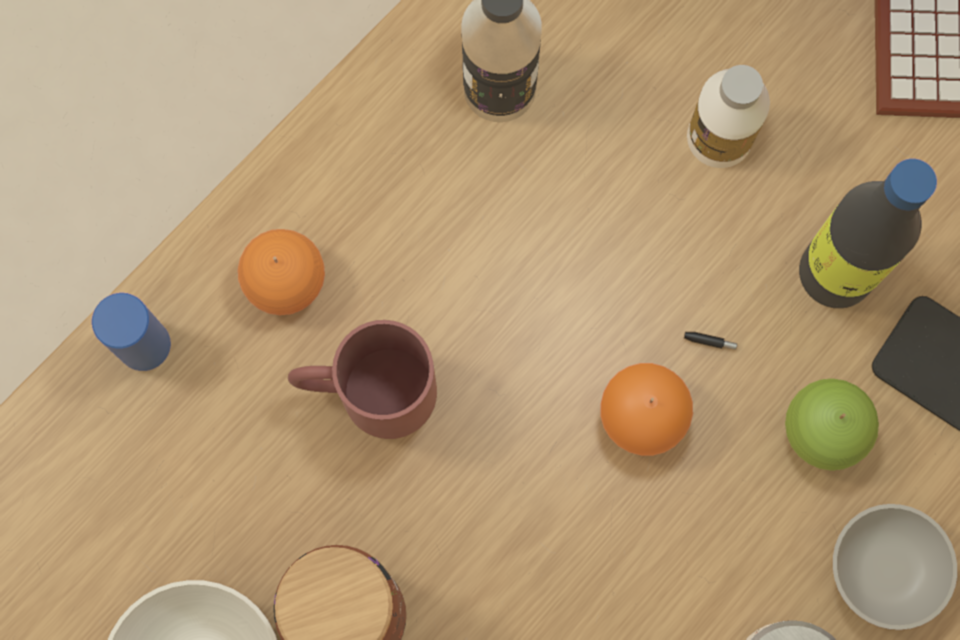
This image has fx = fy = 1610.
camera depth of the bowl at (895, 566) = 1.21 metres
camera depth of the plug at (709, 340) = 1.24 metres
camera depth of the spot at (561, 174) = 1.28 metres
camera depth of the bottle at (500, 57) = 1.17 metres
